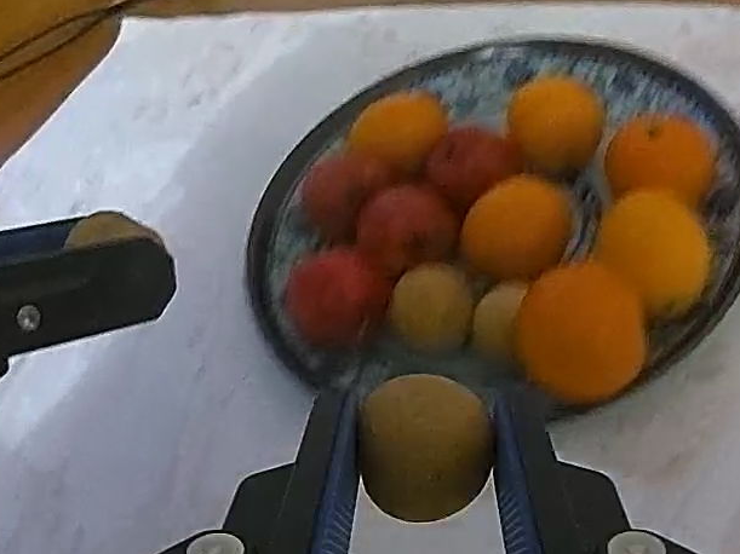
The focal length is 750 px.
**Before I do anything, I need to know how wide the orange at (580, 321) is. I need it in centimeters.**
about 3.2 centimetres

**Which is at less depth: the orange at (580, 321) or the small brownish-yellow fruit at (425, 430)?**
the small brownish-yellow fruit

